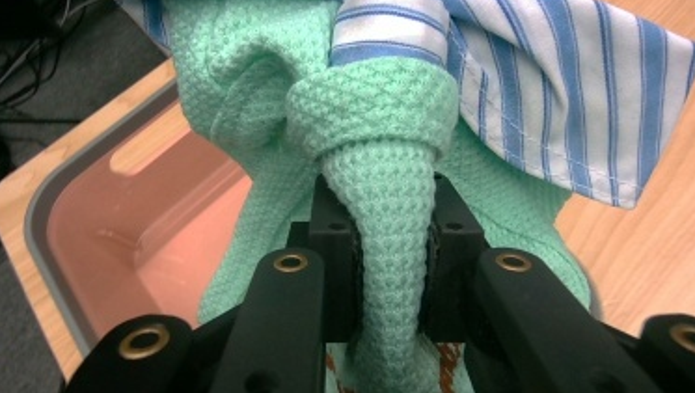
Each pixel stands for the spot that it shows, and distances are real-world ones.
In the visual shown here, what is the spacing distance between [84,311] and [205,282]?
8.4cm

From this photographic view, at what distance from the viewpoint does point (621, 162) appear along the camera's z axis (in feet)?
0.346

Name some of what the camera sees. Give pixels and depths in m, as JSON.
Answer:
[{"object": "blue-and-white striped cloth", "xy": [561, 86], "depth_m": 0.099}]

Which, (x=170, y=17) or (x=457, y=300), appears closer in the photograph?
(x=457, y=300)

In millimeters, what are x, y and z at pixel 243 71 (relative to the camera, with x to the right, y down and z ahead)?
(-25, -30, 99)

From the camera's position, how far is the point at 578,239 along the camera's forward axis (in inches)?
10.41

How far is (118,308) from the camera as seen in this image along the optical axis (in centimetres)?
24.8

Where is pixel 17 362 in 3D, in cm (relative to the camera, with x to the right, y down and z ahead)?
(-89.3, 44.9, 107.5)

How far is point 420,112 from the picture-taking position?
0.272ft

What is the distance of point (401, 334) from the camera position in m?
0.081

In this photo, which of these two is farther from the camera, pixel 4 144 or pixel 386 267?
pixel 4 144

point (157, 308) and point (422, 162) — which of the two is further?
point (157, 308)

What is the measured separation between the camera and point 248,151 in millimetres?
114

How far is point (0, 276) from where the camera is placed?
1.201 meters

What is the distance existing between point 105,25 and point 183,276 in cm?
165.2

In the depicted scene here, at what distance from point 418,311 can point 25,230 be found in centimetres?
25.9

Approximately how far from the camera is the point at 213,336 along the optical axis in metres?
0.067
